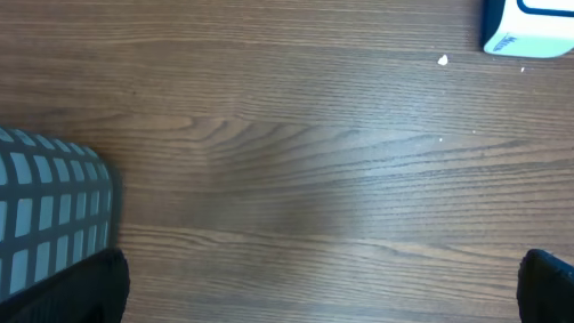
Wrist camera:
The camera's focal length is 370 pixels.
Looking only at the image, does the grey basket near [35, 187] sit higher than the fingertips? Yes
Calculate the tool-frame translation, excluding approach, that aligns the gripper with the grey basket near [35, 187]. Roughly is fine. Left 0.20 metres, down 0.07 metres
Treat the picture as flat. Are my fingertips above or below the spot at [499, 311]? Above
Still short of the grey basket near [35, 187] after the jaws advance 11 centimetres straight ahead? Yes
